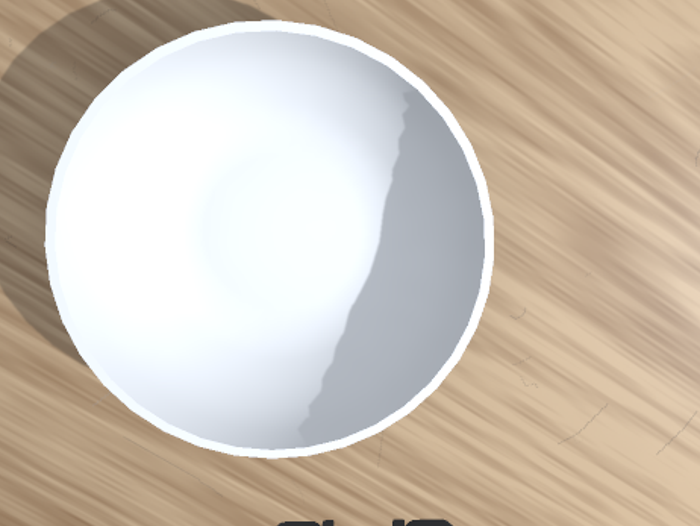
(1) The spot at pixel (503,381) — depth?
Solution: approx. 266 mm
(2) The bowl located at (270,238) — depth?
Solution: approx. 248 mm
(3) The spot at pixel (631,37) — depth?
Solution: approx. 239 mm
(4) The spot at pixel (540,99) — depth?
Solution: approx. 243 mm
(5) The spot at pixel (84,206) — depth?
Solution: approx. 222 mm
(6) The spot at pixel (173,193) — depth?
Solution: approx. 242 mm
